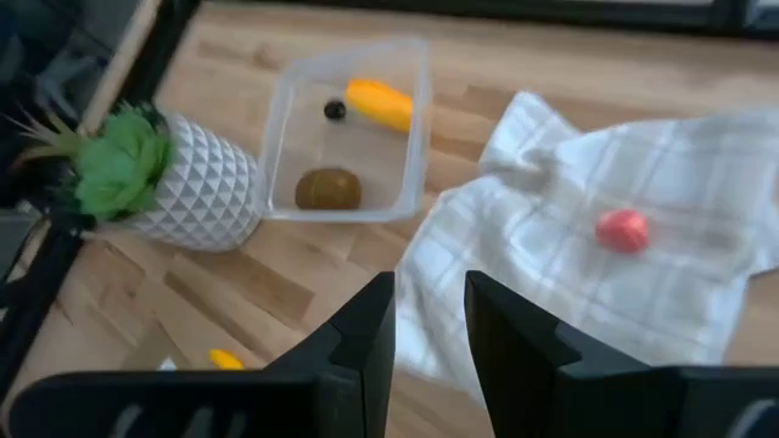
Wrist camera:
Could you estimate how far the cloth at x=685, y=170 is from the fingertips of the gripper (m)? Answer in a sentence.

From the end effector fingertips to the cloth it is 0.237 metres.

